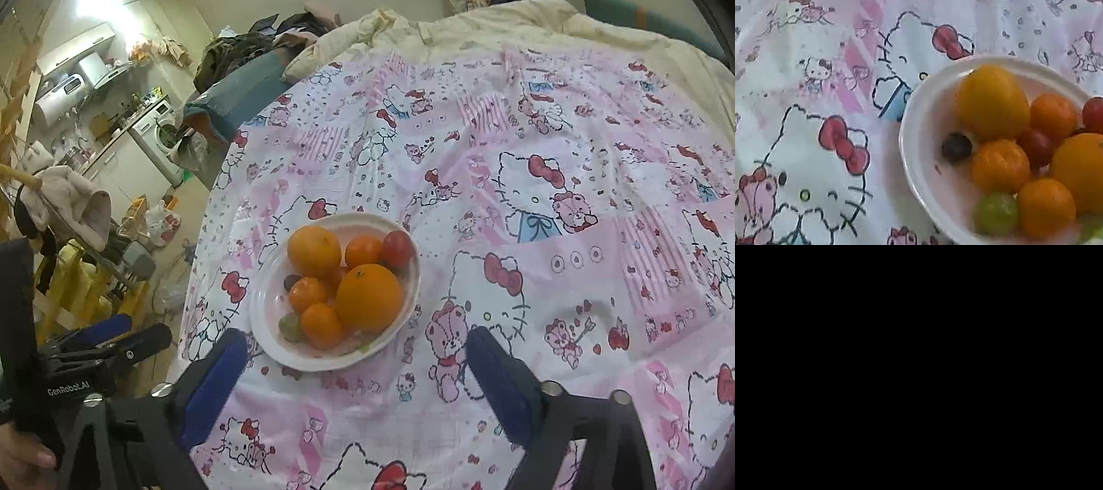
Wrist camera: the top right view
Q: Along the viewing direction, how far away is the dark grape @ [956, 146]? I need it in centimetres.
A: I'd say 28.1 centimetres.
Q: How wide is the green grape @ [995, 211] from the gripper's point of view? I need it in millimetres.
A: Just about 32 millimetres.
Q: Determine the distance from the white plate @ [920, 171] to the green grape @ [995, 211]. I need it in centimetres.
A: About 5.9 centimetres.
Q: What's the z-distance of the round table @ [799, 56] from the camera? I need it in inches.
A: The camera is 11.3 inches from the round table @ [799, 56].
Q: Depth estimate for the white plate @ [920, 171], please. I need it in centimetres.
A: Estimated at 25.9 centimetres.
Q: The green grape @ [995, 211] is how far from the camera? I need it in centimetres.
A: The green grape @ [995, 211] sits about 24.3 centimetres away.
